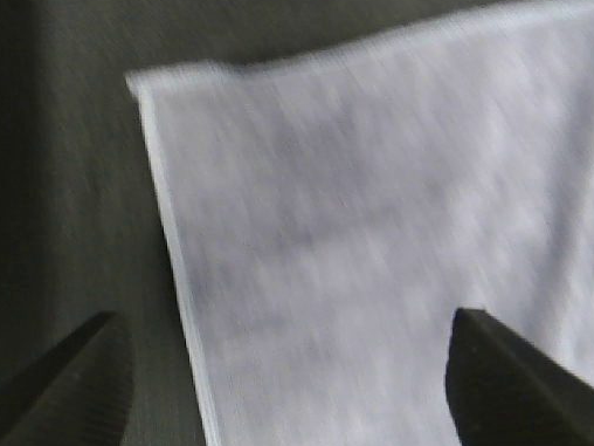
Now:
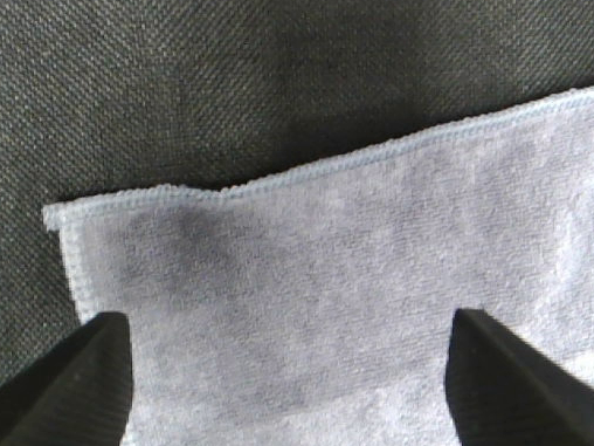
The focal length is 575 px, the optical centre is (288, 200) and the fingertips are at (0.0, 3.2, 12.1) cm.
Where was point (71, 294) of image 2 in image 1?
[146, 148]
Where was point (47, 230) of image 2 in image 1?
[127, 89]
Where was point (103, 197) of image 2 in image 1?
[166, 66]
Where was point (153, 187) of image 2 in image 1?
[200, 61]
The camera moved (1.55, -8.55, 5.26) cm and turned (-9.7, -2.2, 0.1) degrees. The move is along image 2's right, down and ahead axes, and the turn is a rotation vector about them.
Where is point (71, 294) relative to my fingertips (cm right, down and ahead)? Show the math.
In image 1: (146, 148)
Lens distortion: small
With the camera's turn undone = (146, 148) rotated by (9.7, 2.2, -0.1) degrees = (165, 49)
Parallax in y = 49 - 294 = -245 px
Pixels from centre = 49 - 200 = -151 px
Depth = (focal length × move down - pixels from centre × move ahead) / parallax = (575 × (-8.55) - (-151) × 5.26) / (-245) = (-4916.25 - (-794.26)) / (-245) = -4121.99 / (-245) = 16.8 cm
Right of the camera = (x - centre x) × depth / focal length = (71 - 288) × 16.8 / 575 = -6.3 cm
Down from the camera = (y - centre y) × depth / focal length = (294 - 200) × 16.8 / 575 = 2.7 cm
From the fingertips = (right, down, depth) - fingertips = (-6.3, 2.7, 16.8) - (0.0, 3.2, 12.1) = (-6.3, -0.5, 4.7) cm
If I closed now, would that point be between the fingertips? no
